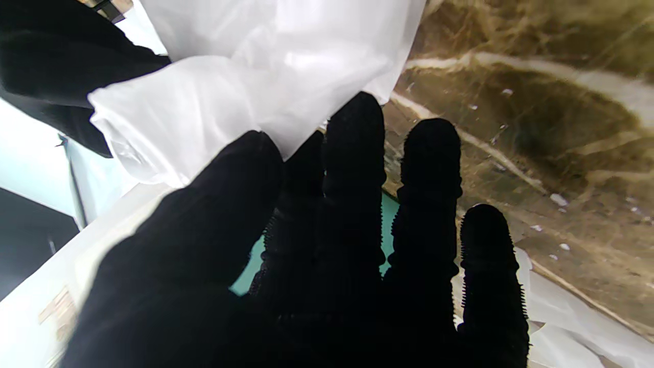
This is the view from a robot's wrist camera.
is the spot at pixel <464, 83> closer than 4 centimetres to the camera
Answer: No.
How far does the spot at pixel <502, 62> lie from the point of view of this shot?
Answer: About 7.9 centimetres.
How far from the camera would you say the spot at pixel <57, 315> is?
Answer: About 76.2 centimetres.
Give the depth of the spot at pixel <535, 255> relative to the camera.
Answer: About 14.2 centimetres.
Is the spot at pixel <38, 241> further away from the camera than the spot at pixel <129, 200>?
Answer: Yes.
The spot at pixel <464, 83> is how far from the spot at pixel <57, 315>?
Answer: About 111.5 centimetres.
